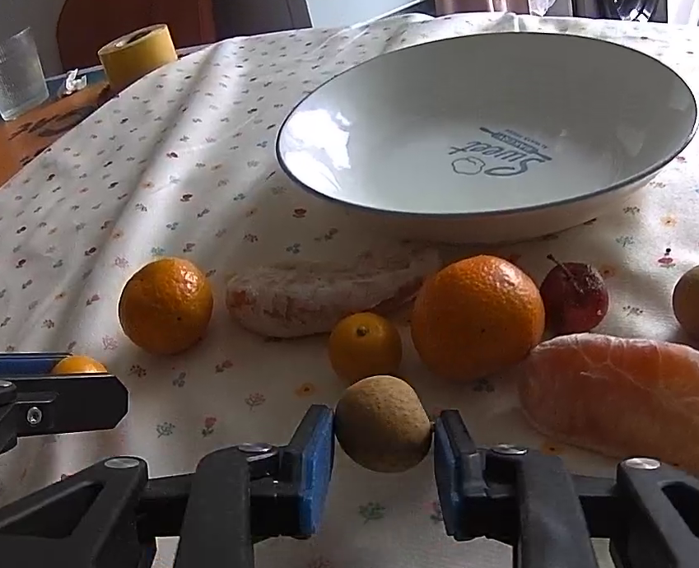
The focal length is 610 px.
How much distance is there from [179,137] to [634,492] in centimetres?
37.9

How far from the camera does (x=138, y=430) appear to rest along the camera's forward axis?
21.6 centimetres

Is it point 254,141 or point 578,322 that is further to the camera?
point 254,141

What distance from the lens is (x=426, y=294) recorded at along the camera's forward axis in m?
0.193

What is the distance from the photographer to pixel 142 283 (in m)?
0.234

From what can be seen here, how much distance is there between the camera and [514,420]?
183 mm

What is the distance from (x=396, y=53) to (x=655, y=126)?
0.165 metres

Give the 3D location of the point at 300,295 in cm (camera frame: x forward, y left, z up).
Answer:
(22.4, 1.8, -0.4)

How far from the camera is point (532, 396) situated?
177 millimetres

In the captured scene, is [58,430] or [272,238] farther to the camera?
[272,238]

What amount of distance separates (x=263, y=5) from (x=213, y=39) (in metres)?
0.115

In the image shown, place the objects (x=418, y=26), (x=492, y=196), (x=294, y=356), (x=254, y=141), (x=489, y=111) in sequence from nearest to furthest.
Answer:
(x=294, y=356)
(x=492, y=196)
(x=489, y=111)
(x=254, y=141)
(x=418, y=26)

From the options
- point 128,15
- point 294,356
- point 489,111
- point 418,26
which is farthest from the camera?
point 128,15

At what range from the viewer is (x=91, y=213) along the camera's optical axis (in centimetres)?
36.8

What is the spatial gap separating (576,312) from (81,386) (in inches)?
6.39

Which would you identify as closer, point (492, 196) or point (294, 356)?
point (294, 356)

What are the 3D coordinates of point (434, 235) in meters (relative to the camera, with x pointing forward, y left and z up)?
(0.235, -0.033, 0.019)

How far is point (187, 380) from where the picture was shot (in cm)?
23.1

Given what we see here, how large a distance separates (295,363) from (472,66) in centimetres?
22.2

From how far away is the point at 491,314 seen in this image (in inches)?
7.06

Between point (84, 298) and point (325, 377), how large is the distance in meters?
0.143

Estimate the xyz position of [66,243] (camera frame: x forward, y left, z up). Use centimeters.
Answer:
(34.3, 17.1, 2.4)

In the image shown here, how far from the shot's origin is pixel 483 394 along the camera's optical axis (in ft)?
0.635
